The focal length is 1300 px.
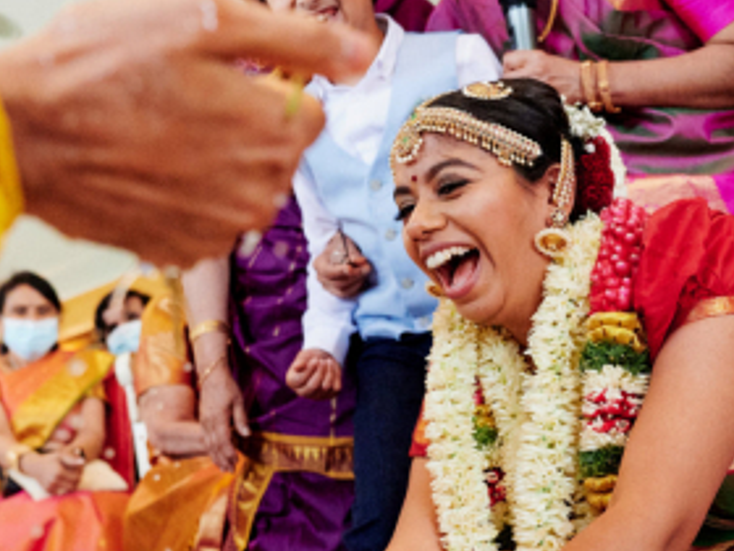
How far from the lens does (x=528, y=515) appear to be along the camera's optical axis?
6.39ft

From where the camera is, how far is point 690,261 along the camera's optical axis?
1.87 m

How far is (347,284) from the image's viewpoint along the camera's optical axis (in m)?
2.83

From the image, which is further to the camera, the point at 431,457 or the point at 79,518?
the point at 79,518

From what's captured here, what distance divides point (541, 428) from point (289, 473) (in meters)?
1.30

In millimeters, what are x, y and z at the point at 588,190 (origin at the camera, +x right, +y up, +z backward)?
(356, 135, -2119)

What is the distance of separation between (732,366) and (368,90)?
1.28m

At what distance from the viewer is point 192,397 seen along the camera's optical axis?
4571mm

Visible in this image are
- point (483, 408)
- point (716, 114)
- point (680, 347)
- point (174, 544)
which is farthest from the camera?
point (174, 544)

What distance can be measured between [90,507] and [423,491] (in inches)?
117

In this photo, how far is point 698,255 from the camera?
187cm

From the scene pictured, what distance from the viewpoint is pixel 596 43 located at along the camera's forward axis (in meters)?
2.74

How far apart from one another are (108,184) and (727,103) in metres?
2.01

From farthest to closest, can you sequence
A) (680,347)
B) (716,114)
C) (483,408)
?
1. (716,114)
2. (483,408)
3. (680,347)

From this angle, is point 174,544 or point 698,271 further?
point 174,544

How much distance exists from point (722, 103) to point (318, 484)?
1.28 metres

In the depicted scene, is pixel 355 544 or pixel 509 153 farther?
pixel 355 544

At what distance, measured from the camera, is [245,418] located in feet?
10.5

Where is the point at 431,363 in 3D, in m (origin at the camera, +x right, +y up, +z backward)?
(0.11, -0.15, -2.23)

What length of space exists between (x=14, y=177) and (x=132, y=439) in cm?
445

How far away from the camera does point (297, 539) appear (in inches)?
122

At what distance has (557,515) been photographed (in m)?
1.94

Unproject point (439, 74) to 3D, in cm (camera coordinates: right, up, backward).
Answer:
(15, 41, -277)
